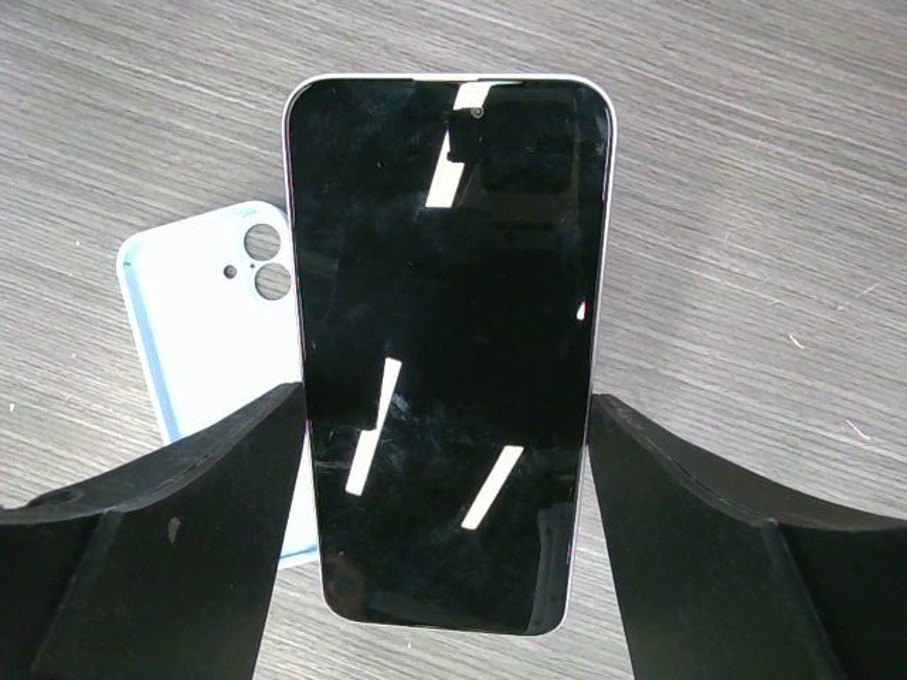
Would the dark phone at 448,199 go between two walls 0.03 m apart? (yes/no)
no
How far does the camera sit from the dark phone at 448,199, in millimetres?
127
